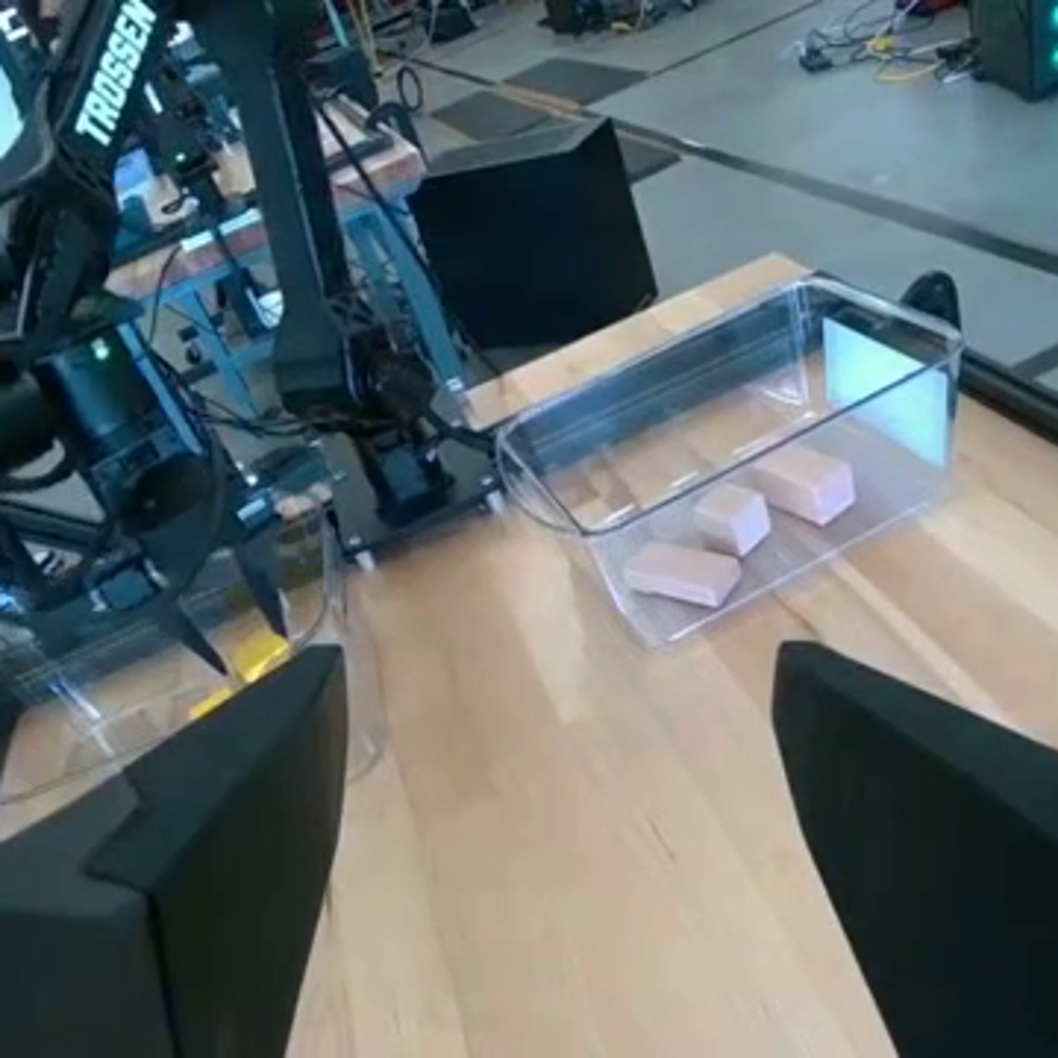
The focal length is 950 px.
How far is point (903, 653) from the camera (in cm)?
47.5
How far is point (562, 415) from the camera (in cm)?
70.8
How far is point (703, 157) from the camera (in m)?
3.686
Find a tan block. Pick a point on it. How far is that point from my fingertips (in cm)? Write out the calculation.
Where the fingertips would meet: pixel (576, 681), depth ≈ 10.9 cm
Tan block: pixel (686, 574), depth ≈ 55.2 cm
Ahead = object depth - fingertip depth = 55.2 - 10.9 = 44.3 cm
Right of the fingertips ≈ 10.7 cm
Down from the fingertips ≈ 1.3 cm
Distance = sqrt(ahead^2 + right^2 + down^2) = sqrt(44.3^2 + 10.7^2 + 1.3^2) = 45.6 cm
